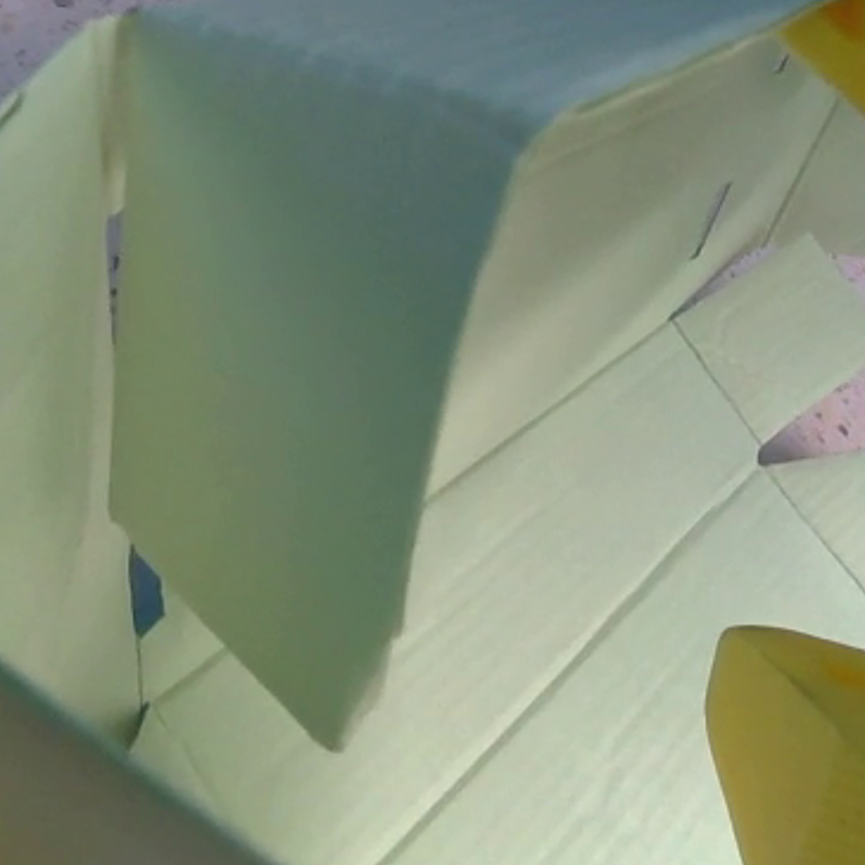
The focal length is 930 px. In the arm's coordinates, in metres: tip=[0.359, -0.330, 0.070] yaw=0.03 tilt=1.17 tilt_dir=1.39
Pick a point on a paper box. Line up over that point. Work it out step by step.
Paper box: at (450, 495)
Where the gripper would land: (209, 777)
Error right in the image ≈ 0.042 m
Error up in the image ≈ 0.054 m
Image right, in the arm's axes = (cos(yaw), sin(yaw)) = (cos(0.03), sin(0.03)) = (1.000, 0.030)
Image up, in the arm's axes = (-sin(yaw), cos(yaw)) = (-0.030, 1.000)
Move = error right · image right + error up · image up = 0.042 · (1.000, 0.030) + 0.054 · (-0.030, 1.000) = (0.040, 0.055) m
Target = tip + move = (0.359, -0.330) + (0.040, 0.055) = (0.399, -0.275) m
Length of the move = √(0.040² + 0.055²) = 0.068 m
Lined up to begin with (within 0.02 m)? 0.068 ≥ 0.02, so no
